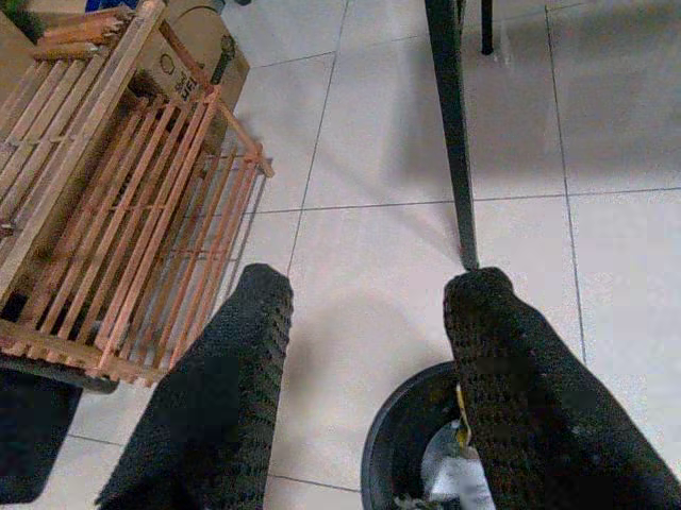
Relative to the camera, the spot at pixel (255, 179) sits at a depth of 1081 mm.
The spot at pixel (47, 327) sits 714 mm from the camera.
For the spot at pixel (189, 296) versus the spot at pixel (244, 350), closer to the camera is the spot at pixel (244, 350).
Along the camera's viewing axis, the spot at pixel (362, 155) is 1005 mm out.
